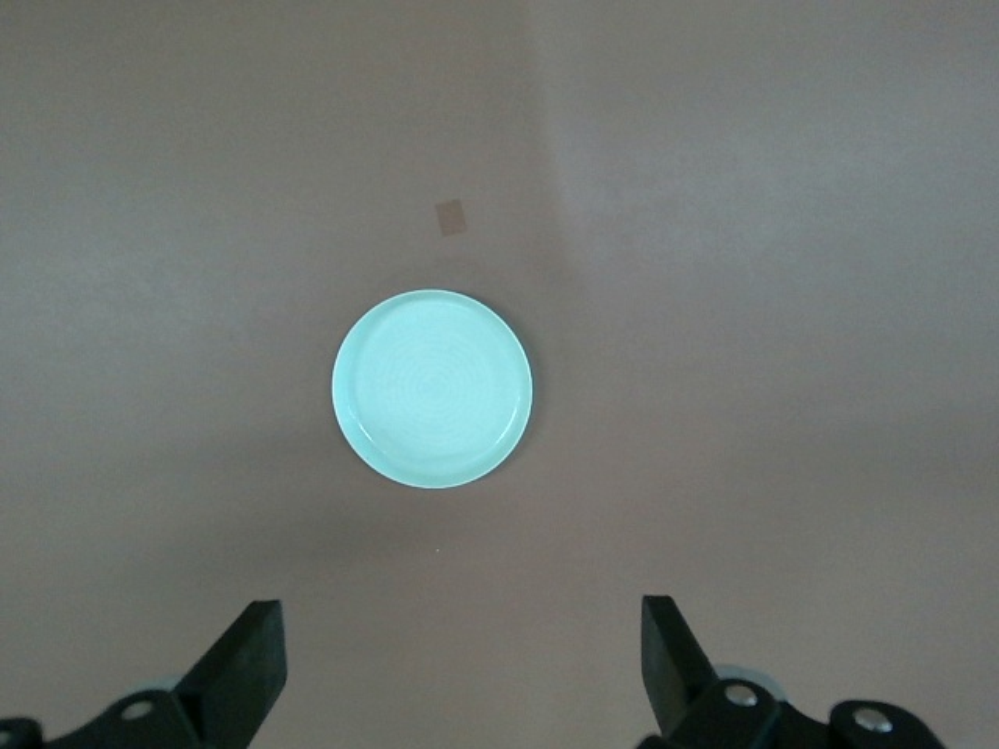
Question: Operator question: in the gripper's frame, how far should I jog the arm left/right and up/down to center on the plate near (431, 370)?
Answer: left: 5.9 cm and up: 3.7 cm

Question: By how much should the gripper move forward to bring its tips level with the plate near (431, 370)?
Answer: 40.9 cm

